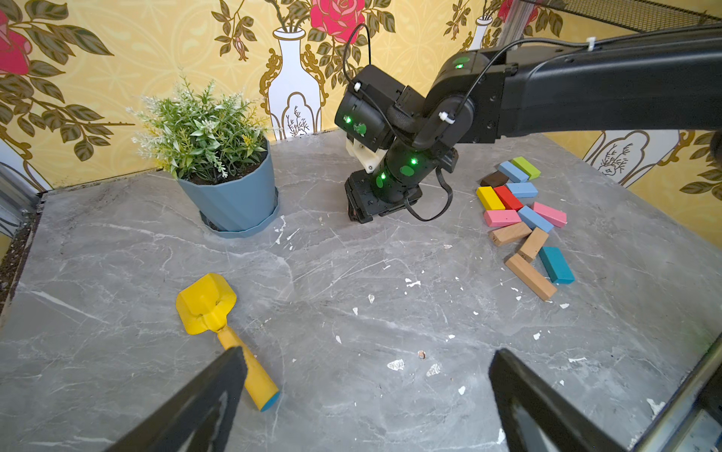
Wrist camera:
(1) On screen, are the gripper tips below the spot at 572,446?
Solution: No.
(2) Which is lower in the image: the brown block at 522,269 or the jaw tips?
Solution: The jaw tips are lower in the image.
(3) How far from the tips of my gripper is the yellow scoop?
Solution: 0.322m.
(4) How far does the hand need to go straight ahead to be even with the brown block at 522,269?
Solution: Around 0.268m forward.
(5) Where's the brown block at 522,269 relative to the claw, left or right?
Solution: Right, I think.
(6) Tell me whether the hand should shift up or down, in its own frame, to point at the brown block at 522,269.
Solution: Move the gripper down.
